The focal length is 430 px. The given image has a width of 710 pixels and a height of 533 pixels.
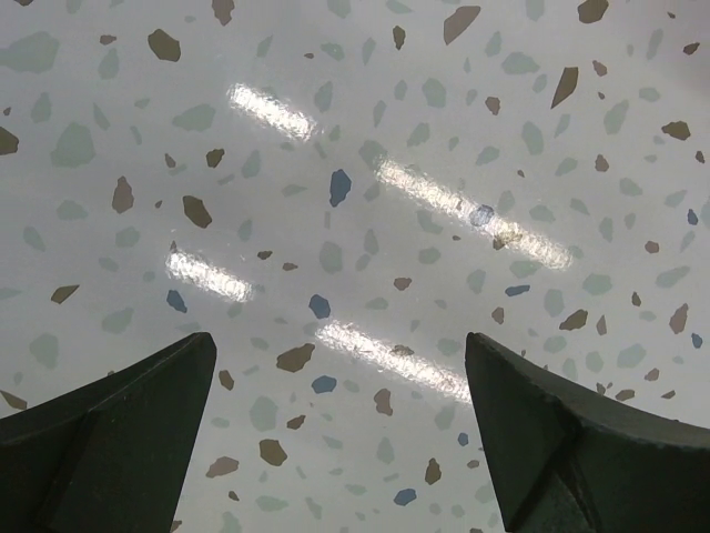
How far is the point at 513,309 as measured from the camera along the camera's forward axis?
0.911 ft

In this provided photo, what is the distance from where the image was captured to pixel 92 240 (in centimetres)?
25.1

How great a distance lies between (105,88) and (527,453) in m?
0.270

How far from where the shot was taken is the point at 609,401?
88 mm

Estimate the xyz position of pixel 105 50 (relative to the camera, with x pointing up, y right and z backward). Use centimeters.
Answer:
(12.1, -14.1, -23.5)

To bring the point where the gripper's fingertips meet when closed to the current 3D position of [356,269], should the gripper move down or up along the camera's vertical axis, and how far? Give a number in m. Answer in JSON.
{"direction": "up", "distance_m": 0.025}

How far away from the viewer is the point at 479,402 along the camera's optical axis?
0.131 meters

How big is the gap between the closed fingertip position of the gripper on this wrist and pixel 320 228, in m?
0.124

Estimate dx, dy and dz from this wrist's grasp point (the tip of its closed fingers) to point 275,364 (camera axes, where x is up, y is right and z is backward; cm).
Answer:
(-3.5, -4.6, -12.4)

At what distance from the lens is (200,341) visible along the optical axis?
0.135m

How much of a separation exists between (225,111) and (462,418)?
24.1 centimetres

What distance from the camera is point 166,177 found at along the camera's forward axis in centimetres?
24.9

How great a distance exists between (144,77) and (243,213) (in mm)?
92

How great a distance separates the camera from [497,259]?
10.69 inches

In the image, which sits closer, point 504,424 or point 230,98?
point 504,424

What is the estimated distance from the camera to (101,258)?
0.253 metres

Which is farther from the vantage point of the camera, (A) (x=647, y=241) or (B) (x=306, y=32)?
(A) (x=647, y=241)

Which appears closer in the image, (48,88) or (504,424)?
(504,424)

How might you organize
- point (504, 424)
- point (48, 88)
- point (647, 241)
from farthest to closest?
point (647, 241), point (48, 88), point (504, 424)

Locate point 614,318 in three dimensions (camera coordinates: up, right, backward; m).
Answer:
(-0.032, 0.167, -0.284)

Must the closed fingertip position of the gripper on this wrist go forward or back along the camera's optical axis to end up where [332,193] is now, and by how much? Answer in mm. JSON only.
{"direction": "forward", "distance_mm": 109}

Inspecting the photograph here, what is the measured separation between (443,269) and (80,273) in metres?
0.218

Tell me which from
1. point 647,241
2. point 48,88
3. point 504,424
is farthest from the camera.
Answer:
point 647,241

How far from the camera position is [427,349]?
27.8 centimetres

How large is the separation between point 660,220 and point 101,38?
35.0cm

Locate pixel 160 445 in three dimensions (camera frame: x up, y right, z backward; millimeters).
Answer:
(-44, -50, -107)
